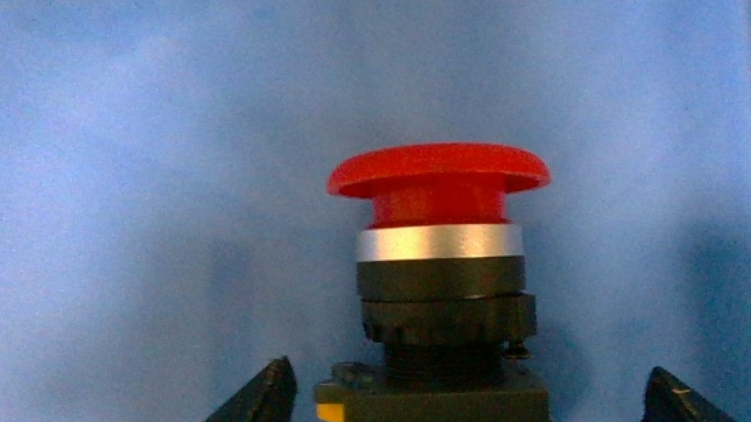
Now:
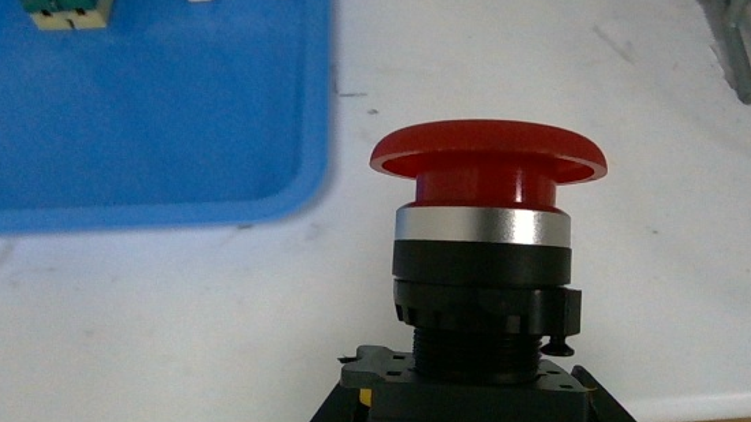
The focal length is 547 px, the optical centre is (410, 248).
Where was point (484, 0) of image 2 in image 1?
out of view
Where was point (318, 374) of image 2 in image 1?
out of view
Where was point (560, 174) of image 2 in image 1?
on the gripper
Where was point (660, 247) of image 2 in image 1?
out of view
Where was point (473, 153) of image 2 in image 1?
moved
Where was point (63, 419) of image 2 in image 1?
out of view
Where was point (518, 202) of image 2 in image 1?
moved
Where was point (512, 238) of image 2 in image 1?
moved
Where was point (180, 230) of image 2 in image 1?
out of view
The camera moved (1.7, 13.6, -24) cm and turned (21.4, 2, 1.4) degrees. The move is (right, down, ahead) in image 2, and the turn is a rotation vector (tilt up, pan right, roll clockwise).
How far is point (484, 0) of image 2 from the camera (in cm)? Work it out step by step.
In image 1: out of view, so can't triangulate
Depth by eye ≈ 39.4 cm
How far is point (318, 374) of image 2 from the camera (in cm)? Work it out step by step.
In image 1: out of view, so can't triangulate
Depth by eye ≈ 26.6 cm
